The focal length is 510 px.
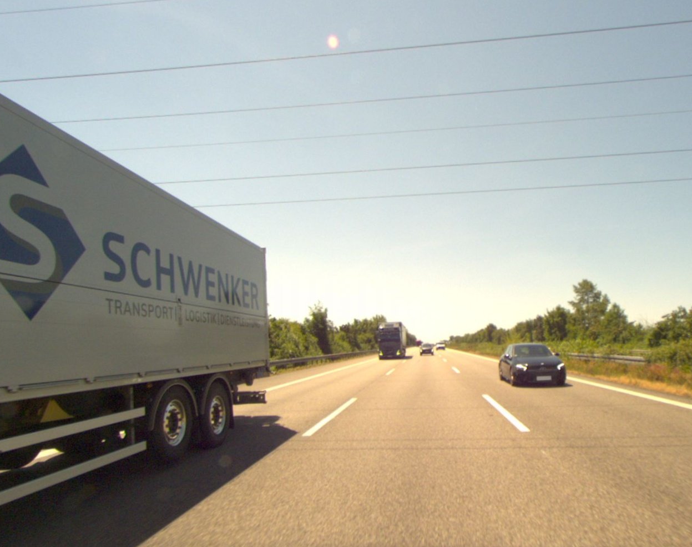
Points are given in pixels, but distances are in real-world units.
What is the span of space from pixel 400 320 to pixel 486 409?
145 feet

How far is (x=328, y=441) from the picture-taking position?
8.64 metres

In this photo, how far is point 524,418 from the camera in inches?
391

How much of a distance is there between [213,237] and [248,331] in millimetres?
1994

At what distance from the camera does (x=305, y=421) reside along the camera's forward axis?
36.3ft

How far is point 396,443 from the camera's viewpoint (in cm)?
800

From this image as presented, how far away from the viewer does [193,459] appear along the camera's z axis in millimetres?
7815

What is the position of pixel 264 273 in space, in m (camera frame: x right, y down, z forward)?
(-1.58, 0.05, 10.88)

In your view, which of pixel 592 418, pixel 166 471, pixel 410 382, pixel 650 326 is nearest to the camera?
pixel 166 471

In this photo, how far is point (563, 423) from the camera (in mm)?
9038

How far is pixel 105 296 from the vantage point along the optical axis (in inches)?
219

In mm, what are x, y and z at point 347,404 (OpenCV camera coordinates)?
(77, 3667, 13961)

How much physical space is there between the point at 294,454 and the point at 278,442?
1245 millimetres

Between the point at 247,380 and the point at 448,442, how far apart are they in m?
4.77

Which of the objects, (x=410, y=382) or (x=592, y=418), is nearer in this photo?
(x=592, y=418)

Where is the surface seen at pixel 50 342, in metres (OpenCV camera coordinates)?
(-2.49, 0.63, 4.76)

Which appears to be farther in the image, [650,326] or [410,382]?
[650,326]

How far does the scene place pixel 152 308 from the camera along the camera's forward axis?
21.1 feet

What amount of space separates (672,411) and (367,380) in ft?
48.6

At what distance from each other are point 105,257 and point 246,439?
483 cm

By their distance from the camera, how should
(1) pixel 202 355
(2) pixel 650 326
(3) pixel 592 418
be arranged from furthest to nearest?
(2) pixel 650 326, (3) pixel 592 418, (1) pixel 202 355

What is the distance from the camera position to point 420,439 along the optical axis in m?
8.24

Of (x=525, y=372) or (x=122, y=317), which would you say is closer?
(x=122, y=317)
